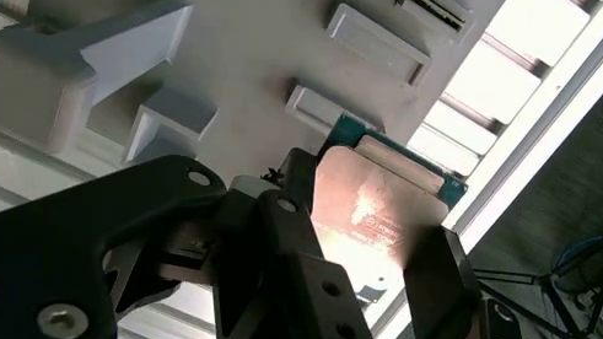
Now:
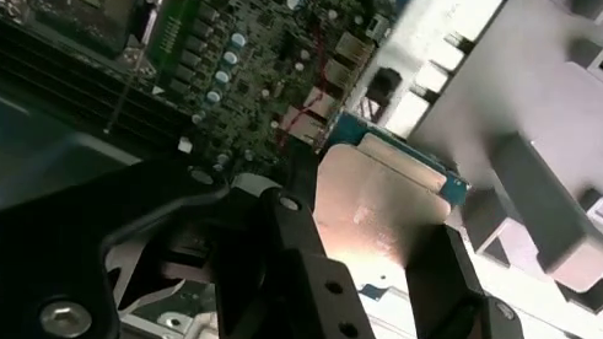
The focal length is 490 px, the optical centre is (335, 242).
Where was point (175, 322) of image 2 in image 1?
out of view
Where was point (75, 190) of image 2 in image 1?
on the gripper
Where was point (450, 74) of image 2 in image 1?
out of view
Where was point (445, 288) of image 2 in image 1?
on the gripper
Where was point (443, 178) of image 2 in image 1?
moved
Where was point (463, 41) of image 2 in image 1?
out of view
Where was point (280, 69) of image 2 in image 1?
out of view
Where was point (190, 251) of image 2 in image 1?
on the gripper
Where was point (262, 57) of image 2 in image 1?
out of view
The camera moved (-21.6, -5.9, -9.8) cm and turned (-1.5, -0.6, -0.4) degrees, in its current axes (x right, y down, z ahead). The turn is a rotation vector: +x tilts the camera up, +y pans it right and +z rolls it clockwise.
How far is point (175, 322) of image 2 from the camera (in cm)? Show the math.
In image 1: out of view, so can't triangulate
Depth ≈ 24.0 cm
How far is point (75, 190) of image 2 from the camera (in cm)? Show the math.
In image 1: it moves with the camera, so can't triangulate
Depth ≈ 8.5 cm
